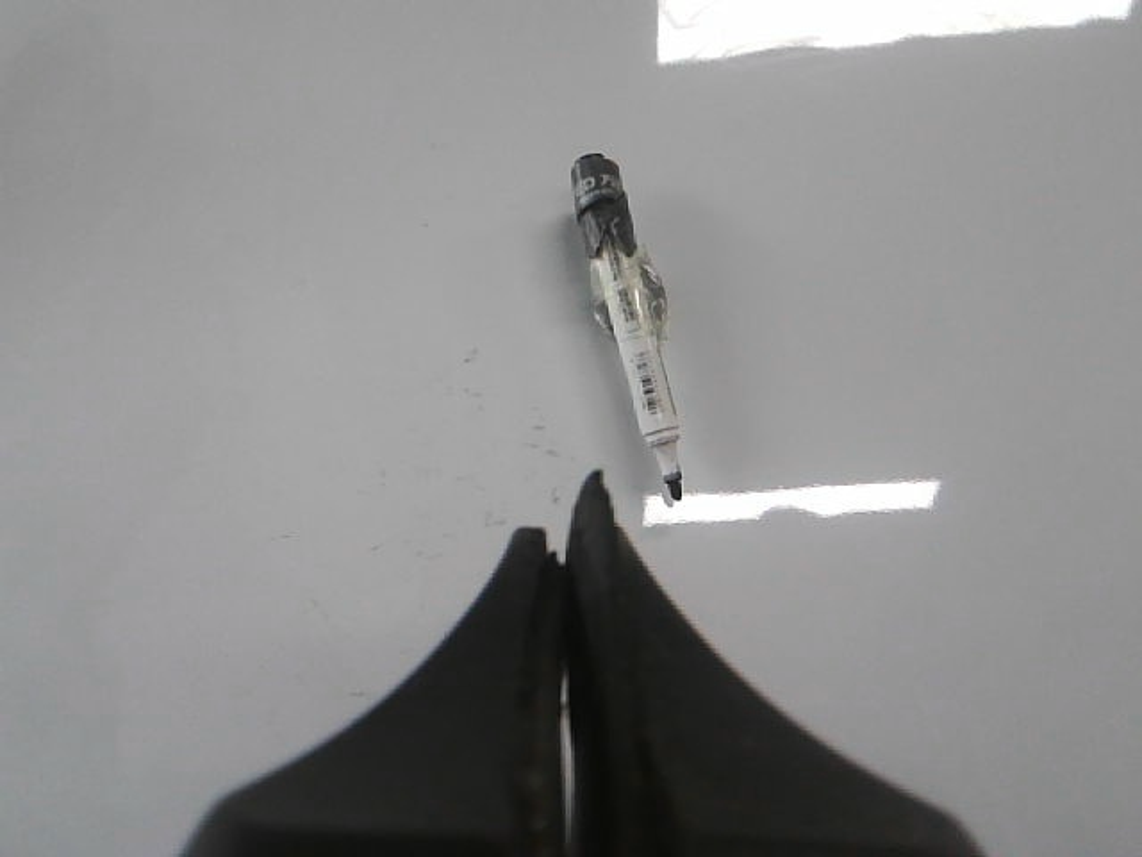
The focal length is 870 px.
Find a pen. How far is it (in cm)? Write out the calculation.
Pixel: (628, 295)
Edge pixels: (576, 163), (679, 433)
Size in the image = √((679 − 576)² + (433 − 163)²) = 289 px
Physical size ≈ 11.2 cm
Distance from the camera = focal length × physical size ÷ size in the image = 870 × 11.2 ÷ 289 = 33.7 cm
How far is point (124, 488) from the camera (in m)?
0.347
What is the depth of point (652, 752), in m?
0.068
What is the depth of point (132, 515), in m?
0.345
